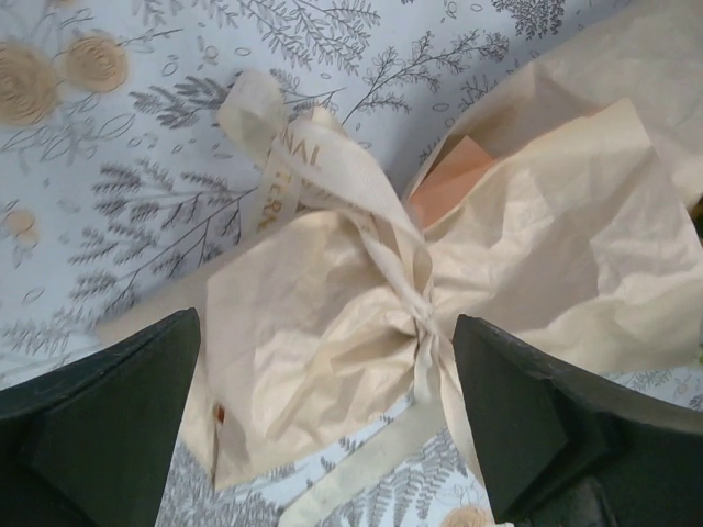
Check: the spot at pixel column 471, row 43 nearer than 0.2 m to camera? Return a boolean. false
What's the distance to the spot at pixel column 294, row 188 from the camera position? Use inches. It's 9.6 in away.
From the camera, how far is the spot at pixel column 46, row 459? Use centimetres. Somewhere near 6.9 cm.
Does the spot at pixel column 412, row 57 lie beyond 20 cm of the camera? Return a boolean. true
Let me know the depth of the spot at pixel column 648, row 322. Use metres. Looks like 0.263 m.
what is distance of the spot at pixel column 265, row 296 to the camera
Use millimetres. It's roughly 225 mm from the lens.
